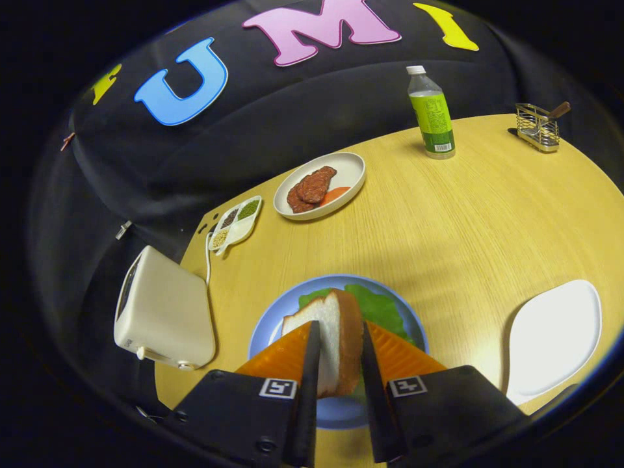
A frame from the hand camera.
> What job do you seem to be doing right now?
Making a sandwich
> Is the white oval dish at pixel <346, 171> further away from the camera than the small divided condiment dish at pixel <236, 221>? Write 1 for yes and 0 for no.
0
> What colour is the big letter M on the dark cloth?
The letter M is pink.
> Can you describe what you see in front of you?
I see my gripper at a slice of bread over a plate with lettuce, on a wooden table with a white toaster, a dish of meat, a bottle and other dishes, in front of a dark cloth with colourful letters.
> For this image, is the camera closer to the green-labelled bottle at pixel <431, 114> or not, when compared with the point at <175, 160>? Write 1 for yes and 0 for no.
1
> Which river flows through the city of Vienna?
The Danube
> Please tell me the depth of the blue plate at pixel <266, 331> as seen from the camera. I need it in millimetres. Roughly is fine. Don't use digits.
Two hundred thirty-one millimetres.
